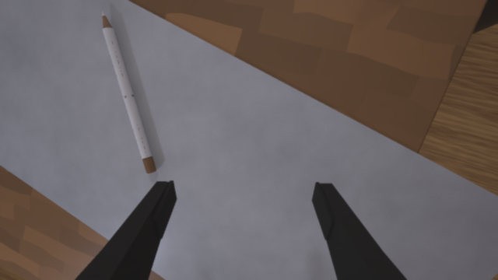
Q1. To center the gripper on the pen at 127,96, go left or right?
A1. Left

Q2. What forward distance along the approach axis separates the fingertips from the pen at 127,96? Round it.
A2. Approx. 9cm

